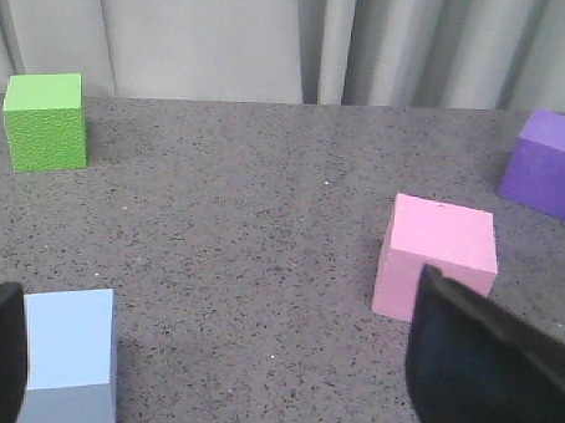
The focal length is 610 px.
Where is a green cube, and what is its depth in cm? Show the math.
Pixel: (44, 105)
Endpoints: (43, 75), (46, 170)
Apparent size = √((46 - 43)² + (170 - 75)²) = 95 px
Actual size ≈ 8.2 cm
Depth = focal length · actual size / apparent size = 610 · 8.2 / 95 = 52.7 cm
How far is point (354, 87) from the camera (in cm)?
66.6
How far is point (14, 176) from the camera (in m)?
0.52
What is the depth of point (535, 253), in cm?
46.5
